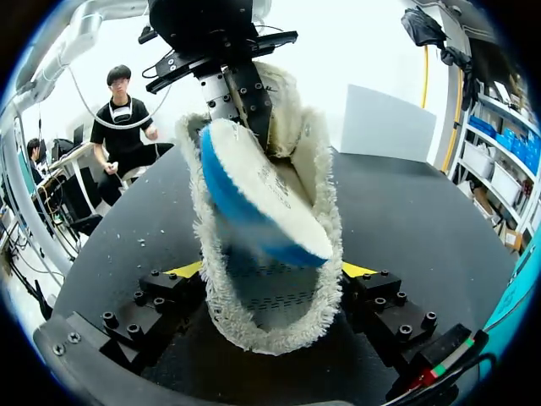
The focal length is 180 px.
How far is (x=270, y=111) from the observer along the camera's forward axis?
12.2cm

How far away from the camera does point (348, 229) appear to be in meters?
0.16

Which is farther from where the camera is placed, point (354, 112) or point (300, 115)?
point (354, 112)

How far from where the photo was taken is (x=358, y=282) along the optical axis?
68 mm

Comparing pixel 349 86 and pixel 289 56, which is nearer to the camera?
pixel 349 86

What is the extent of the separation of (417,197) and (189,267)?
297 millimetres

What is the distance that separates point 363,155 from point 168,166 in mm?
379

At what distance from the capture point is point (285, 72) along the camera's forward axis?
120mm

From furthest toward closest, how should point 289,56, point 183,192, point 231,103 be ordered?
point 289,56
point 183,192
point 231,103

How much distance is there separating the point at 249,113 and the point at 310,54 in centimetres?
151.0

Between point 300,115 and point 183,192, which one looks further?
point 183,192

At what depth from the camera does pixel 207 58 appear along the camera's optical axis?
96 mm

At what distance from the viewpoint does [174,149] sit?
355mm

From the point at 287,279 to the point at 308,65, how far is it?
1.57 meters

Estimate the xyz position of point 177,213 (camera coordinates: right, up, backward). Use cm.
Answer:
(-10.0, -1.3, -17.3)

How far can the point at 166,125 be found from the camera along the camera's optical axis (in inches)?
55.32

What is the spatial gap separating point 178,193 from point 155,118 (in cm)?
172.5

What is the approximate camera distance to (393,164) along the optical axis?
1.002ft

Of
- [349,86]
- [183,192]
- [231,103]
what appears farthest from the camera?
[349,86]

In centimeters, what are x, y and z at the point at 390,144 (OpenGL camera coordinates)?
(26.3, 12.7, -32.0)

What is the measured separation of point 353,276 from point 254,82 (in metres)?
0.14

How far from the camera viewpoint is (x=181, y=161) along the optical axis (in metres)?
0.29

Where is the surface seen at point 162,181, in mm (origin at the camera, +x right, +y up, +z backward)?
(-164, 30, -232)
